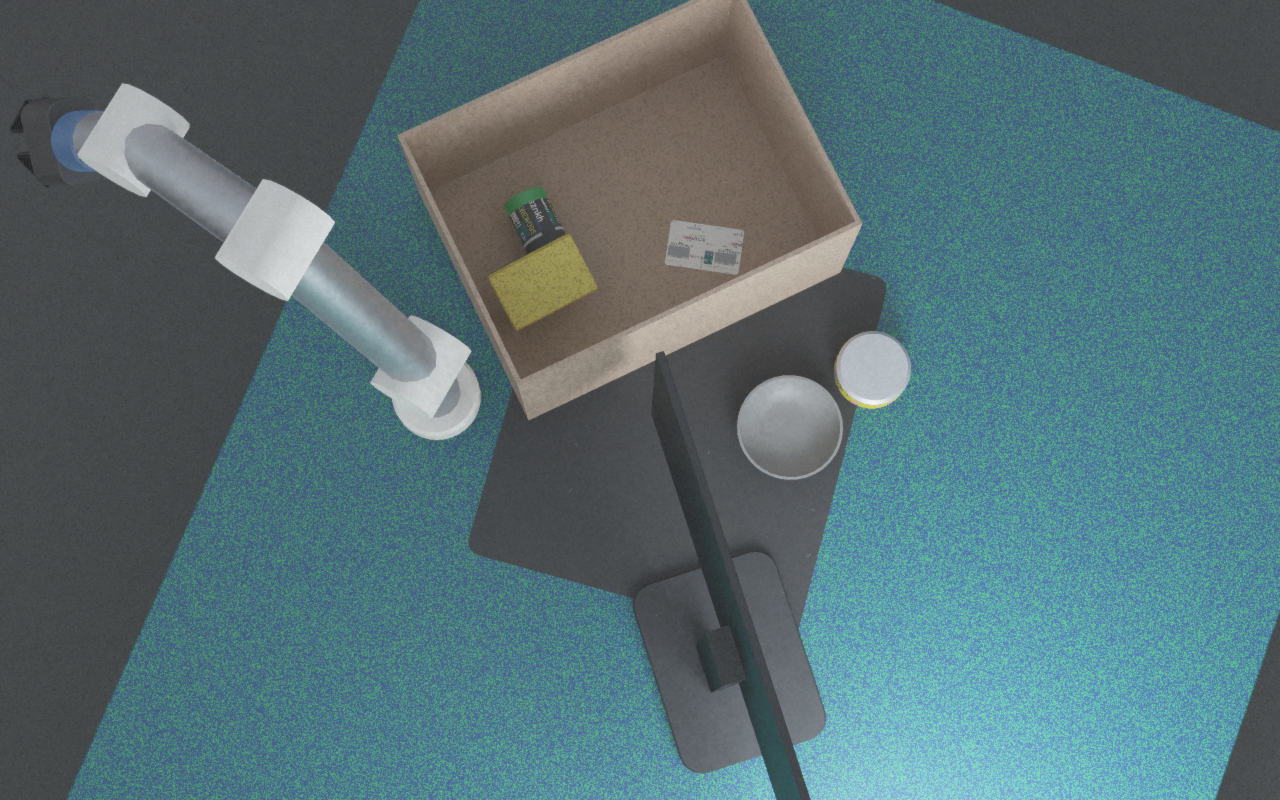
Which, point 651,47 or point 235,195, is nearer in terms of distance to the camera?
point 235,195

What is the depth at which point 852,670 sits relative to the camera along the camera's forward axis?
221.2 centimetres

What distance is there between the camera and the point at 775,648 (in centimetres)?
220.5

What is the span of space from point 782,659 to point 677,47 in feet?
2.290

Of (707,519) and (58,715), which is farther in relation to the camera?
(58,715)

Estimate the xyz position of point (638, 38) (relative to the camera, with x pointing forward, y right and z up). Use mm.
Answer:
(2134, -2, 391)

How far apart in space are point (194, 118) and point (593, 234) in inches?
38.97

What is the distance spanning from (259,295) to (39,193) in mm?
375

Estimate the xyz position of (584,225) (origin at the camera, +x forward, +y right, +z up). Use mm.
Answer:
(2293, -65, 203)

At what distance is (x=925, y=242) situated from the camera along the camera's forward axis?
229.6 cm

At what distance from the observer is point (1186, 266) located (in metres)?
2.294

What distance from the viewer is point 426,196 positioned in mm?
2082

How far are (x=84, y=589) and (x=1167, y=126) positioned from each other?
1.660m

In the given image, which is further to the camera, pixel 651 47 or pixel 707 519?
pixel 651 47

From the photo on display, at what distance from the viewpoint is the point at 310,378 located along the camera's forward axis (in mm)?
2264

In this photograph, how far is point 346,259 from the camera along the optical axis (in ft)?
7.508

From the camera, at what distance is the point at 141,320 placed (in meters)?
2.964
